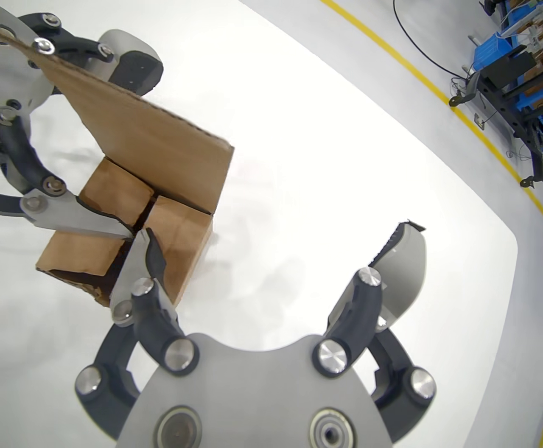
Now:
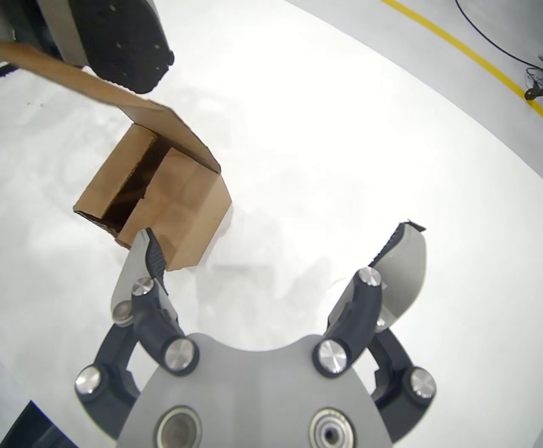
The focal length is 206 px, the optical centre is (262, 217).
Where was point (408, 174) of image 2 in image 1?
[370, 187]
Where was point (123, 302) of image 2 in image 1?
on the gripper
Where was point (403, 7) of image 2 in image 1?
[348, 13]
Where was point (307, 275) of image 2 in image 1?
[291, 288]
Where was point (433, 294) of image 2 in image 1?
hidden
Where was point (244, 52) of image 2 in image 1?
[213, 60]
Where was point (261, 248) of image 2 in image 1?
[246, 268]
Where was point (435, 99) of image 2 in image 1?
[388, 118]
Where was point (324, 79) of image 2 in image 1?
[295, 95]
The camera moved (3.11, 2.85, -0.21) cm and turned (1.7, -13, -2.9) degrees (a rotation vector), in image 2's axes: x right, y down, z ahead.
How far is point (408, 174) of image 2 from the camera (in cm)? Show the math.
Same point in image 1: (370, 187)
Lens distortion: too large to triangulate
Estimated depth ≈ 24.0 cm
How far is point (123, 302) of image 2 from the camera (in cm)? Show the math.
Same point in image 1: it moves with the camera, so can't triangulate
Estimated depth ≈ 7.8 cm
